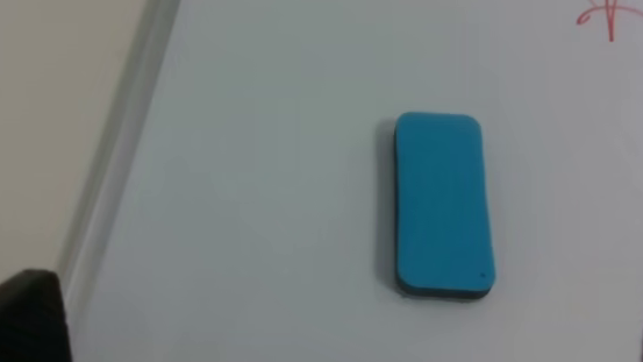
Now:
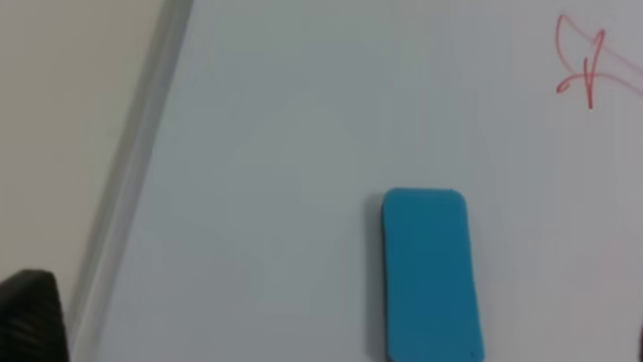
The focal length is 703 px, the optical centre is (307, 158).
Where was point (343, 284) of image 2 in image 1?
[353, 206]
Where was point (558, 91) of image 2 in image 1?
[578, 23]
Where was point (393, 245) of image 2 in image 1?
[405, 168]
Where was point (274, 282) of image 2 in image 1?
[283, 202]
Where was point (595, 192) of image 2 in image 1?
[614, 123]
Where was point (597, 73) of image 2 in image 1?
[618, 6]
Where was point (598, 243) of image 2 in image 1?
[614, 173]
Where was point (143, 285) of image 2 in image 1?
[150, 202]
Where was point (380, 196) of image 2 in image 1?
[393, 121]
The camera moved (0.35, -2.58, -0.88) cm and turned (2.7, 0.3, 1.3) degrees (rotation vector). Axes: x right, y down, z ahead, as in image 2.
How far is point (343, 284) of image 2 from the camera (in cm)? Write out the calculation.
In image 1: (353, 206)
Lens distortion: small
With the camera's turn undone = (353, 206) rotated by (-2.7, -0.3, -1.3) degrees = (351, 238)
Parallax in y = 238 - 284 = -46 px
Pixels from centre = 238 - 158 = 80 px
Depth = (focal length × move down - pixels from centre × move ahead) / parallax = (703 × (-2.58) - 80 × (-0.88)) / (-46) = (-1813.74 - (-70.4)) / (-46) = -1743.34 / (-46) = 37.9 cm
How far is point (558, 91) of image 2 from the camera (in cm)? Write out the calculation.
In image 1: (578, 23)
Lens distortion: small
With the camera's turn undone = (578, 23) rotated by (-2.7, -0.3, -1.3) degrees = (569, 51)
Parallax in y = 51 - 91 = -40 px
Pixels from centre = 51 - 158 = -107 px
Depth = (focal length × move down - pixels from centre × move ahead) / parallax = (703 × (-2.58) - (-107) × (-0.88)) / (-40) = (-1813.74 - 94.16) / (-40) = -1907.9 / (-40) = 47.7 cm
